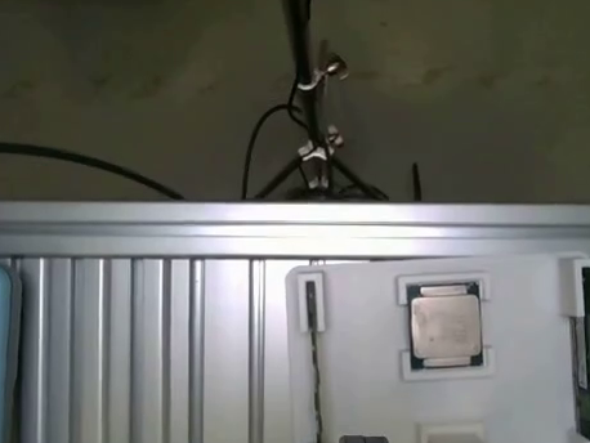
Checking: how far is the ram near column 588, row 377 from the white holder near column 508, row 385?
That's roughly 0.047 m.
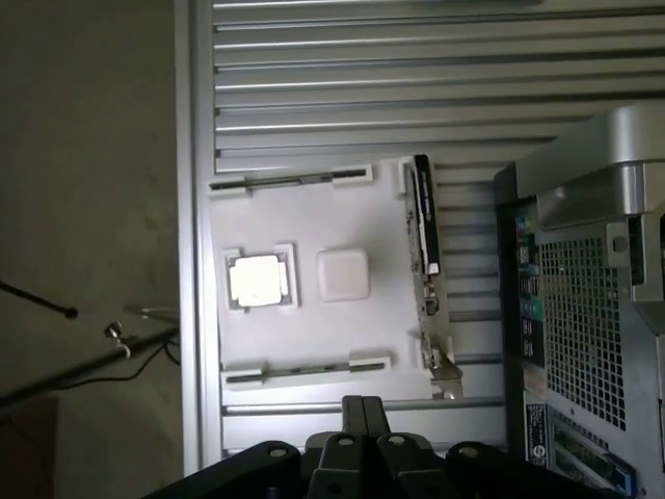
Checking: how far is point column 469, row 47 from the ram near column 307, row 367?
That's roughly 0.334 m.
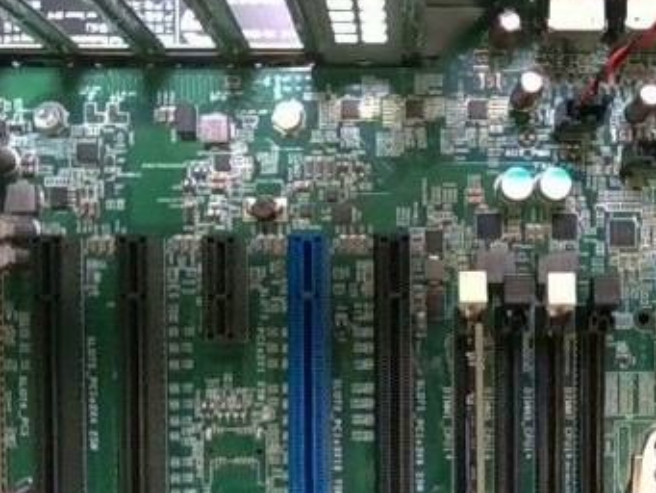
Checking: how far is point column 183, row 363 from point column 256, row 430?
That's roughly 0.025 m.
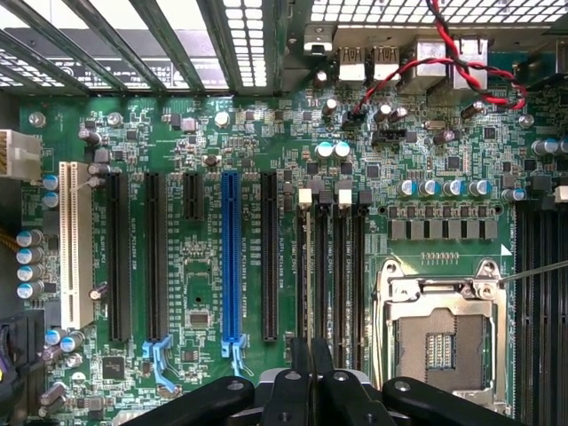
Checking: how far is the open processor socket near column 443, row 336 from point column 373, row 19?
That's roughly 0.169 m.
